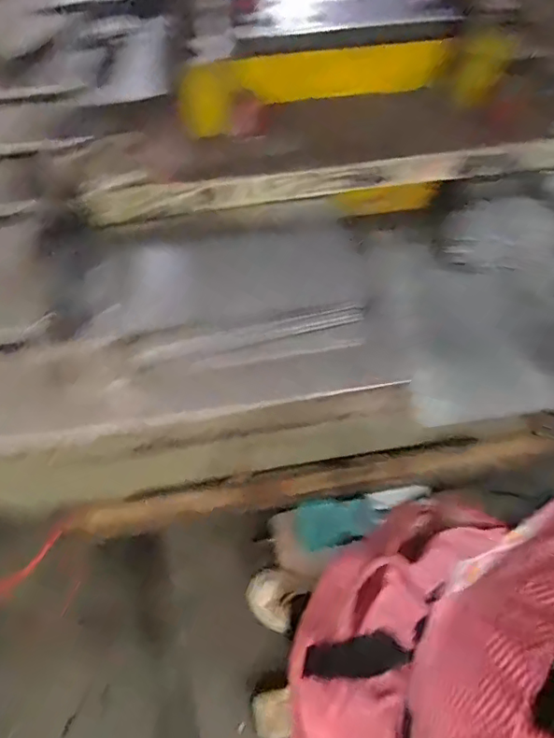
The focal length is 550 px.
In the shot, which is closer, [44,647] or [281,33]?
[281,33]

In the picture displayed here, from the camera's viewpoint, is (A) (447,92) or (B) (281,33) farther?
(A) (447,92)

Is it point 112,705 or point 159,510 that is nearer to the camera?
point 159,510

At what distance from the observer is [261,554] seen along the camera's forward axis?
4.485 ft

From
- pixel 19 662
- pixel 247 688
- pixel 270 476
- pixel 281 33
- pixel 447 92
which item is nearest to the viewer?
pixel 281 33

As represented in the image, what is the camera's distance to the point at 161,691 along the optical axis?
5.266ft

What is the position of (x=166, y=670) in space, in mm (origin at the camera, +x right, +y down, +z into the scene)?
(-306, 832, 1625)

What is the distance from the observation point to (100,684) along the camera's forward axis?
1552 millimetres

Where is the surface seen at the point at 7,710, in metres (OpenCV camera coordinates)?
(-0.655, 0.821, 1.428)

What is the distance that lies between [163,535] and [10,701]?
0.51 metres

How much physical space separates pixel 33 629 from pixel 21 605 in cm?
6.7

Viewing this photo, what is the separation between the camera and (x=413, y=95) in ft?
2.04

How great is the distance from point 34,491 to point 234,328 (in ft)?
2.71

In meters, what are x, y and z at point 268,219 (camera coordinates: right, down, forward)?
(-0.010, -0.179, 0.643)

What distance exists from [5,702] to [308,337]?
1.35 metres

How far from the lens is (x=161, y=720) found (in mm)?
1579

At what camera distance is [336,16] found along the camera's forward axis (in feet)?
1.85

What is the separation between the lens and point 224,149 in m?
0.59

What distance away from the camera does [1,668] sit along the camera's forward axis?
1451 millimetres

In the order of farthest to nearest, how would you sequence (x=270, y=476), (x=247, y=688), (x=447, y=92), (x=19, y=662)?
(x=247, y=688), (x=19, y=662), (x=270, y=476), (x=447, y=92)

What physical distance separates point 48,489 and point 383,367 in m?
0.86

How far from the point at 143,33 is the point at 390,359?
48.3cm

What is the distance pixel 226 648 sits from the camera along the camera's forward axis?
166.9 centimetres
